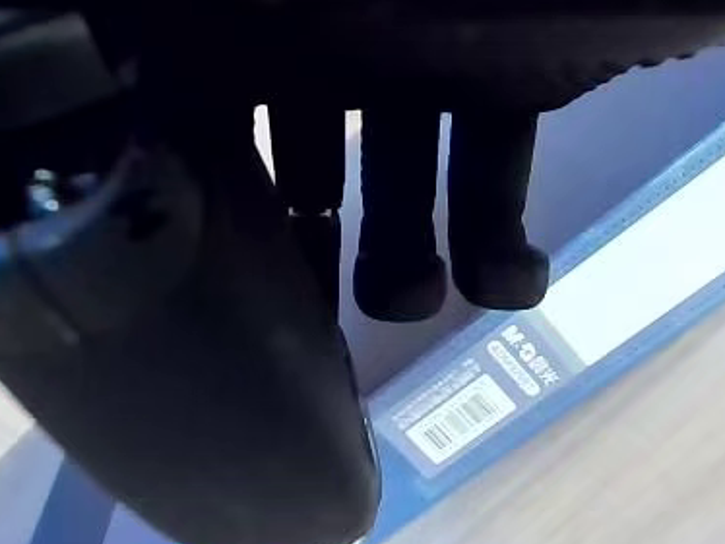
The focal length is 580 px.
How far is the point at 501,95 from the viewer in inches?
2.69

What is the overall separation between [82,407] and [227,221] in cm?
2.3

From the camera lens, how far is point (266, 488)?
0.235 ft

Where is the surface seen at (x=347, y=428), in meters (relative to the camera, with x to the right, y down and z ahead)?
(-0.002, 0.021, 0.080)

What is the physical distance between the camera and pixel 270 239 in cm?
6.6

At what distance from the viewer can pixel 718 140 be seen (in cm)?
12.8

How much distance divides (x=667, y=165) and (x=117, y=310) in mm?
123

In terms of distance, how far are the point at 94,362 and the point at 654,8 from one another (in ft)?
0.20

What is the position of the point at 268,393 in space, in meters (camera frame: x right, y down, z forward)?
(-0.011, 0.014, 0.068)

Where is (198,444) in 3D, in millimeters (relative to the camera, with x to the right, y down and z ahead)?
(-18, 19, 66)

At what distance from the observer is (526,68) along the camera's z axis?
0.203 feet

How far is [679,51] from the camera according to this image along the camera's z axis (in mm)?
61

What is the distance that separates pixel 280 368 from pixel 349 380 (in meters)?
0.02

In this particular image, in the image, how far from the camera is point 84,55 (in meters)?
0.05

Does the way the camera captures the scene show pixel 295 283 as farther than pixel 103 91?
Yes

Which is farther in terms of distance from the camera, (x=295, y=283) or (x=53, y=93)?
(x=295, y=283)

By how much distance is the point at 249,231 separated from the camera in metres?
0.06

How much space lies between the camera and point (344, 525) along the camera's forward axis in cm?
8.1
